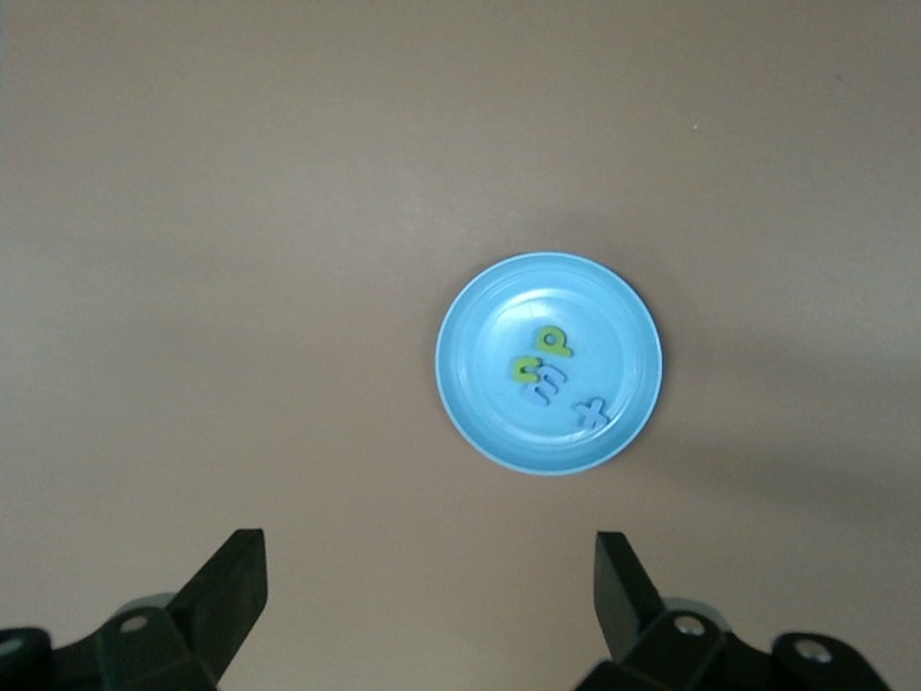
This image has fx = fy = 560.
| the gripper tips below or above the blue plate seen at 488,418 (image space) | below |
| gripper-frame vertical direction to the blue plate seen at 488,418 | down |
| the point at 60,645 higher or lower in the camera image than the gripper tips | lower |
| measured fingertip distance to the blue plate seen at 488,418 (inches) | 14.3 |
